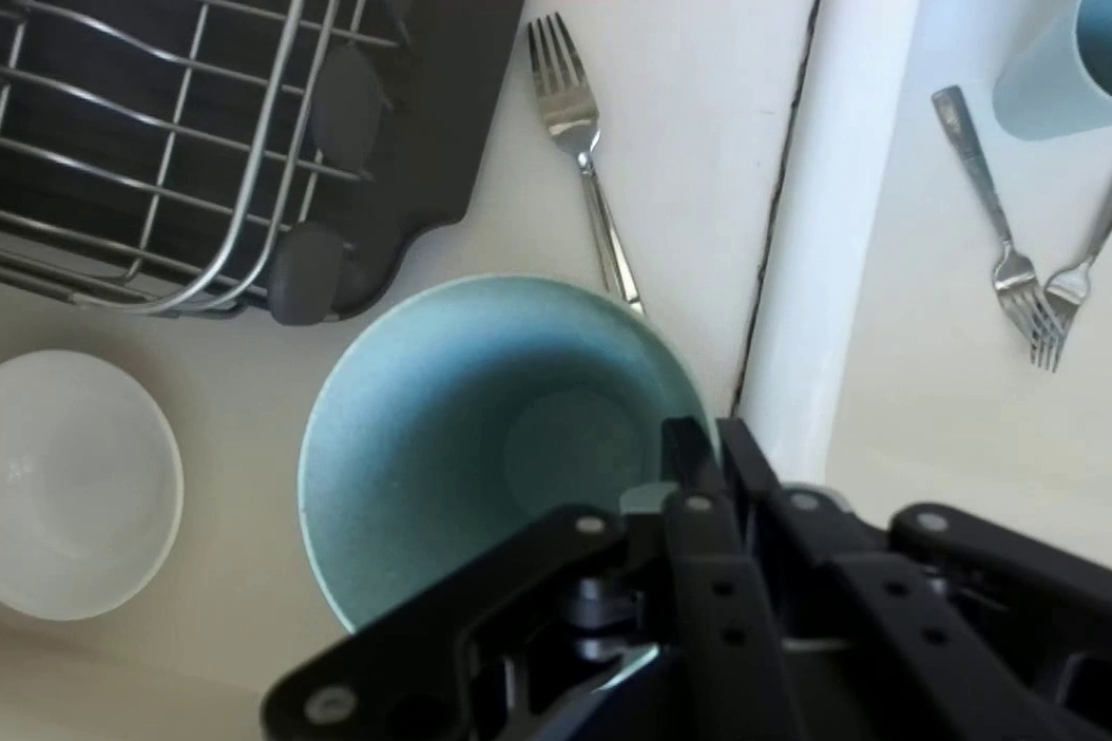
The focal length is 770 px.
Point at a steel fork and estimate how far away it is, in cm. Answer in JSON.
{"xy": [569, 109], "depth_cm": 37.1}
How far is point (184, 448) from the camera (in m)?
0.413
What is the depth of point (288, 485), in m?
0.406
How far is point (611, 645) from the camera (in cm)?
12.4
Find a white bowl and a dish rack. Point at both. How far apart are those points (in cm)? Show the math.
White bowl: pixel (58, 450), depth: about 41.4 cm
Dish rack: pixel (110, 167), depth: about 36.3 cm
Difference across the image: about 14.9 cm
Depth difference = 41.4 - 36.3 = 5.1 cm
Distance = sqrt(difference across the image^2 + depth difference^2) = sqrt(14.9^2 + 5.1^2) = 15.7 cm
